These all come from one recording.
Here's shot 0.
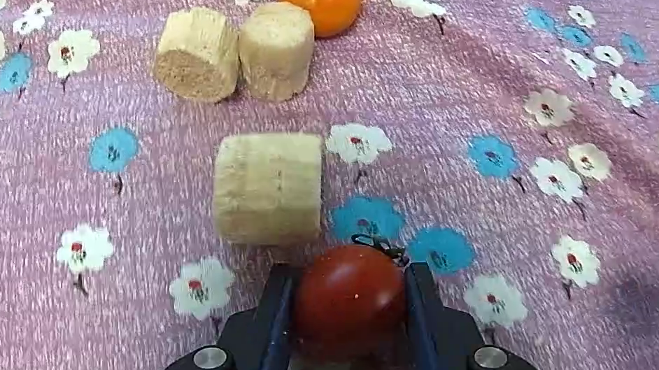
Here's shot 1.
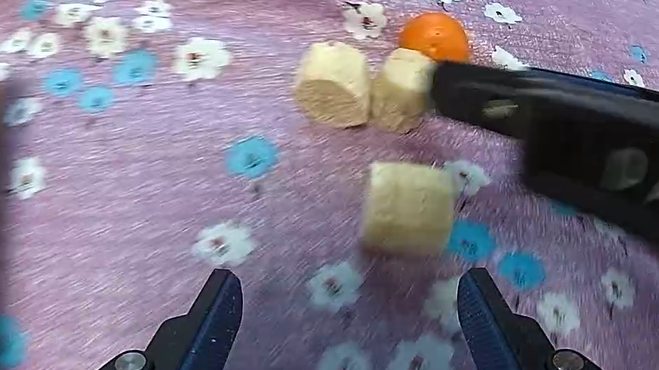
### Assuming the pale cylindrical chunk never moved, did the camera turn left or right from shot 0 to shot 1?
Left.

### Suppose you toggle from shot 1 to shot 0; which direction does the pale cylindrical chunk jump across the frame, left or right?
Left.

